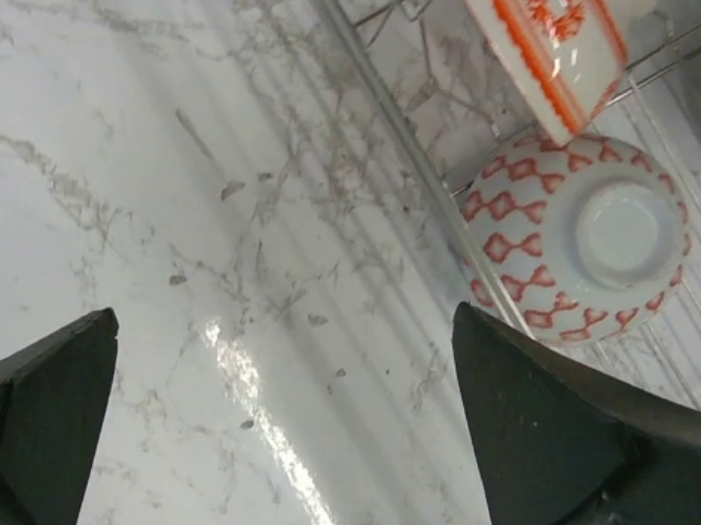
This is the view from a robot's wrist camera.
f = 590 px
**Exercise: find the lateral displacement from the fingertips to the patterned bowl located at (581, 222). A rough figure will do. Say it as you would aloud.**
Five inches right

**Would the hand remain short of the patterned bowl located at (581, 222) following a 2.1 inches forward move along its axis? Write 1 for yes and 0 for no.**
1

